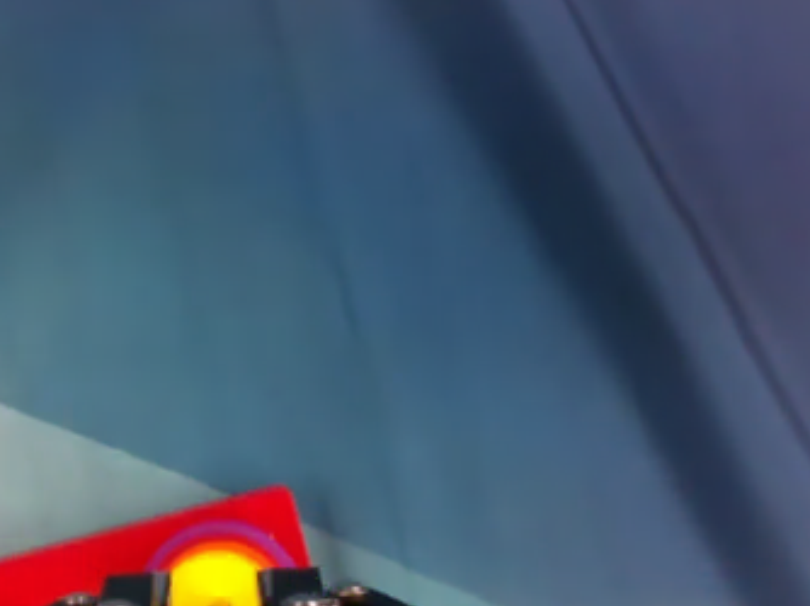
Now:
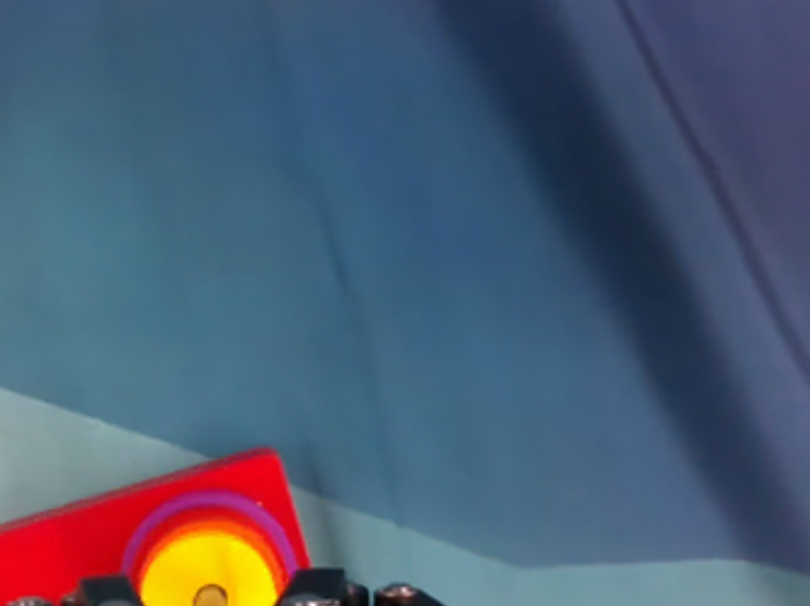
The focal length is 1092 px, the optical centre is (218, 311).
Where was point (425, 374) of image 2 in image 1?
[432, 420]
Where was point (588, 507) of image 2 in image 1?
[589, 555]
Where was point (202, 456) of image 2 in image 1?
[220, 492]
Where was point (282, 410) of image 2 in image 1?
[296, 450]
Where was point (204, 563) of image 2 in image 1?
[215, 584]
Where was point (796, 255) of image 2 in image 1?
[783, 320]
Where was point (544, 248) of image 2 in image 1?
[543, 306]
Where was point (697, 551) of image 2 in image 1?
[698, 603]
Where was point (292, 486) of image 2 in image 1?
[303, 521]
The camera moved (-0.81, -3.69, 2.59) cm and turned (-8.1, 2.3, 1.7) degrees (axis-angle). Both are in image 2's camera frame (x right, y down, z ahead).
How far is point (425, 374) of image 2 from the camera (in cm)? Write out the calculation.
In image 1: (432, 420)
Lens distortion: small
With the camera's turn undone = (432, 420) rotated by (8.1, -2.3, -1.7) degrees = (387, 259)
Shift in y = 259 − 374 = -115 px
Pixels from centre = 259 − 311 = -52 px
Depth = (focal length × move down − pixels from centre × move ahead) ÷ shift = (1092 × (-3.69) − (-52) × 2.59) ÷ (-115) = (-4029.48 − (-134.68)) ÷ (-115) = -3894.8 ÷ (-115) = 33.9 cm
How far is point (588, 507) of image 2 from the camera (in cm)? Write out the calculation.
In image 1: (589, 555)
Lens distortion: small
With the camera's turn undone = (589, 555) rotated by (8.1, -2.3, -1.7) degrees = (538, 385)
Shift in y = 385 − 507 = -122 px
Pixels from centre = 385 − 311 = 74 px
Depth = (focal length × move down − pixels from centre × move ahead) ÷ shift = (1092 × (-3.69) − 74 × 2.59) ÷ (-122) = (-4029.48 − 191.66) ÷ (-122) = -4221.14 ÷ (-122) = 34.6 cm
